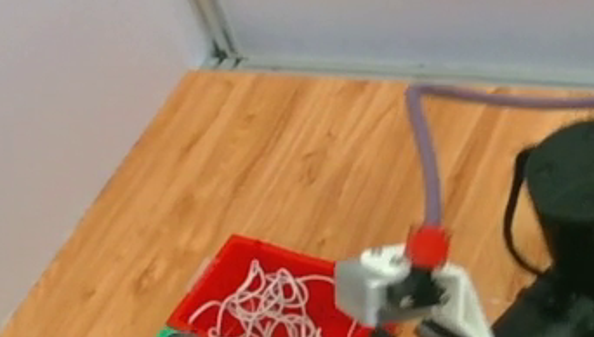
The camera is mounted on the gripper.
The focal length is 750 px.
Comparing pixel x=136, y=98 and pixel x=591, y=259, the more distant object is pixel x=136, y=98.
The camera is separated from pixel x=513, y=334 by 384 millimeters.
The distance from the camera to pixel x=61, y=330 comes out to 823 millimeters.
Pixel x=200, y=261 lies at a distance from pixel x=92, y=99 of about 269 millimeters.
The camera sees pixel x=200, y=261 at a depth of 845 millimeters.
In this image, the depth of pixel x=348, y=218 is roughly 836 millimeters.
